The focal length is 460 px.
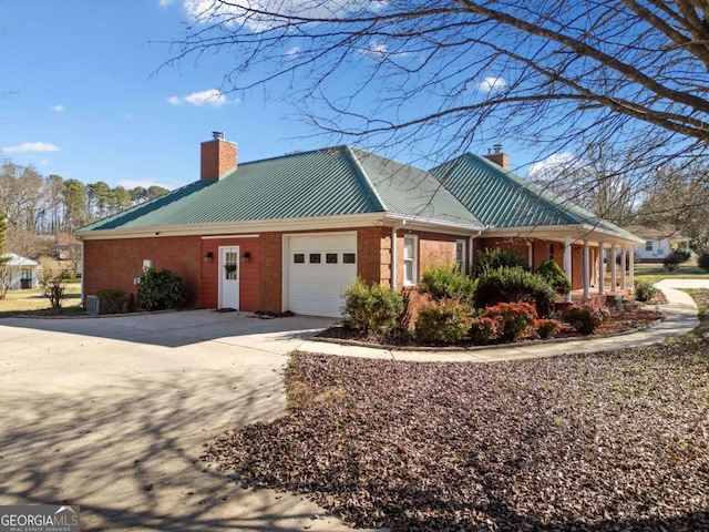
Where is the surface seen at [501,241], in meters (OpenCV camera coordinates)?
(5.05, -0.86, 15.77)

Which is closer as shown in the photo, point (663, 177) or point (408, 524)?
point (408, 524)

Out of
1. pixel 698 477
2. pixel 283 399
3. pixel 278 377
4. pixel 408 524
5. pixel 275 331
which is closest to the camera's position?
pixel 408 524

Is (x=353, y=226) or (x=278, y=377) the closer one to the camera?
(x=278, y=377)

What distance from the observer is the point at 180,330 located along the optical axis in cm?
1093

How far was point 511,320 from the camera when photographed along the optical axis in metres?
10.1

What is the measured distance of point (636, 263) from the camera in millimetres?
54094

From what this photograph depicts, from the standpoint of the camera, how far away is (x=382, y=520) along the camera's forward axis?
10.3 feet

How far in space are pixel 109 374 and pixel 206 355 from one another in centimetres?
172

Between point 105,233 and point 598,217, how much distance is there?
18.3 meters

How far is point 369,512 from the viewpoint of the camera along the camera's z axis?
10.6ft

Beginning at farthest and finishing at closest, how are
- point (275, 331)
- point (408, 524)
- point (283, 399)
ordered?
point (275, 331) > point (283, 399) > point (408, 524)

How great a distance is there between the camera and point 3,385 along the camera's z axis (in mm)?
6188

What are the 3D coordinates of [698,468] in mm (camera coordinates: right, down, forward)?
(2946, 1731, 3928)

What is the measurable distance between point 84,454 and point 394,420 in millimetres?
2968

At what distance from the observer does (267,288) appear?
46.1 feet

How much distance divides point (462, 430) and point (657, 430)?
6.79 ft

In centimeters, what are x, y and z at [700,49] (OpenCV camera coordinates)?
(252, -158, 334)

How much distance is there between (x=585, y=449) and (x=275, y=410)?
325 centimetres

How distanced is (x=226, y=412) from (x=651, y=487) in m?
4.15

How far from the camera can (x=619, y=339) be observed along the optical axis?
10703 millimetres

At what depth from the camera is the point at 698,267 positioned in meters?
44.0

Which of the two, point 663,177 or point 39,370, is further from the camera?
point 39,370
